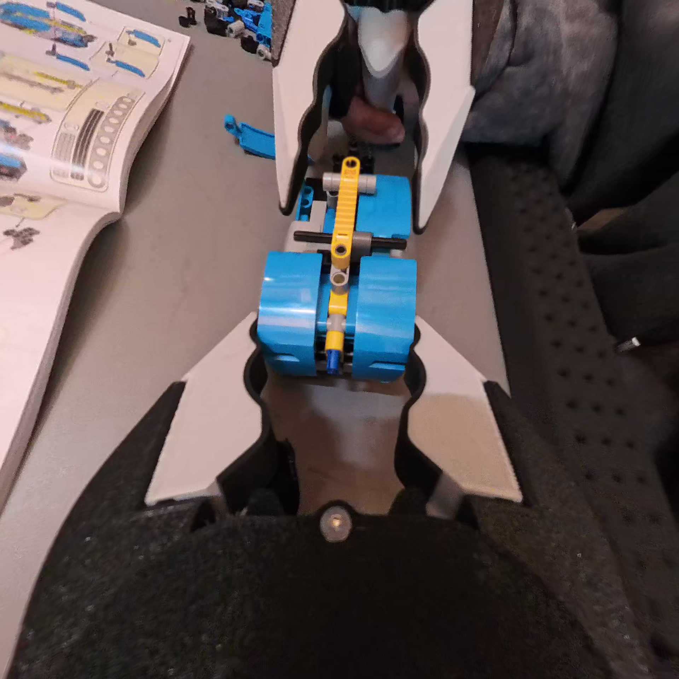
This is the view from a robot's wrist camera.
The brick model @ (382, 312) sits 4.5 inches from the camera.
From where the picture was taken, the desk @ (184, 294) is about 6.2 inches away.
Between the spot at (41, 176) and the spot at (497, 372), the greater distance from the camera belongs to the spot at (497, 372).
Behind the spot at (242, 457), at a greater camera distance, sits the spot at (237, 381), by 0.9 inches.
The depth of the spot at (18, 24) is 7.2 inches.
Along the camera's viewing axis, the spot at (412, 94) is 7.5 inches out.
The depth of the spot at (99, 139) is 6.2 inches.
